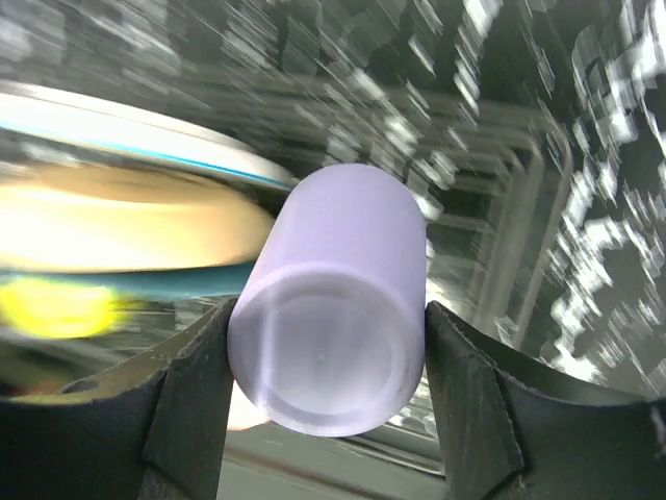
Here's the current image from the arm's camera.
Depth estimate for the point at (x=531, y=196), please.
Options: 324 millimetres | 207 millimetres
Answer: 324 millimetres
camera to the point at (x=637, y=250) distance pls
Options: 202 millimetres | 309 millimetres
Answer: 309 millimetres
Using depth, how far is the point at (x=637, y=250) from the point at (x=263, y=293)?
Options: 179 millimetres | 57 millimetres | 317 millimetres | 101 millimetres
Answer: 317 millimetres
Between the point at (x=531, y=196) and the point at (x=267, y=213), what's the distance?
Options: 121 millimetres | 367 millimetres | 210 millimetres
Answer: 210 millimetres
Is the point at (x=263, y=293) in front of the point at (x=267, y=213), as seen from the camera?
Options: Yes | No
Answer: Yes
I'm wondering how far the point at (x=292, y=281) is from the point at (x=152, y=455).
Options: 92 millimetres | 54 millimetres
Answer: 54 millimetres
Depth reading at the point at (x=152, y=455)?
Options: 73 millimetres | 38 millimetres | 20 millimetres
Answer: 73 millimetres
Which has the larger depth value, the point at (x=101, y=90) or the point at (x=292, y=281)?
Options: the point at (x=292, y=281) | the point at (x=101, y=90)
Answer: the point at (x=101, y=90)
